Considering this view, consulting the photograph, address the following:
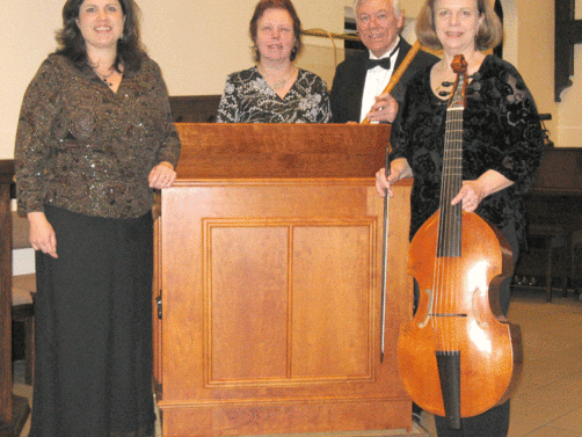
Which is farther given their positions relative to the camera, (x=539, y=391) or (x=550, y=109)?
(x=550, y=109)

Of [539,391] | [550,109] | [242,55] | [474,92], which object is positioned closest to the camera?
[474,92]

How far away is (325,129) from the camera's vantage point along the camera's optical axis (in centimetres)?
276

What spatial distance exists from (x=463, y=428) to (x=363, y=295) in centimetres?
54

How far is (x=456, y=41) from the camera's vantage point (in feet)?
8.61

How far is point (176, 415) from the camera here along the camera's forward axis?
283 cm

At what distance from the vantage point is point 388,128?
2830 millimetres

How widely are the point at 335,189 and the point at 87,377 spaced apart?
1008 millimetres

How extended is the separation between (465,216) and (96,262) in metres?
1.16

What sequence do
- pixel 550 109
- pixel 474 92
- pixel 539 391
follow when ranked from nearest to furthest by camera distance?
1. pixel 474 92
2. pixel 539 391
3. pixel 550 109

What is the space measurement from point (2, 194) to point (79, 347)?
2.00 feet

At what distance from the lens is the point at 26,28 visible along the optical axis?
5.15 meters

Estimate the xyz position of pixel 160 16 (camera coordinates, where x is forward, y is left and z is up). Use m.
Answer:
(5.85, 0.88, 1.36)

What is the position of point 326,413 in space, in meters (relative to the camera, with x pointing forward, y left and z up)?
(2.90, -0.12, -0.66)

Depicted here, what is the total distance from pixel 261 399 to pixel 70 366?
2.06ft

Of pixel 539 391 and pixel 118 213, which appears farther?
pixel 539 391

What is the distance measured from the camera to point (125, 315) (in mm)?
2818

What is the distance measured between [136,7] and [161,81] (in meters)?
0.26

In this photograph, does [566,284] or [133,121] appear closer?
[133,121]

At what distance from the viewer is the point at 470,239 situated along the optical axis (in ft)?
8.13

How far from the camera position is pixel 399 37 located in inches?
143

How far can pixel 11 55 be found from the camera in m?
5.10

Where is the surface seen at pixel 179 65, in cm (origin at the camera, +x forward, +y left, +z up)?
(598, 77, 106)
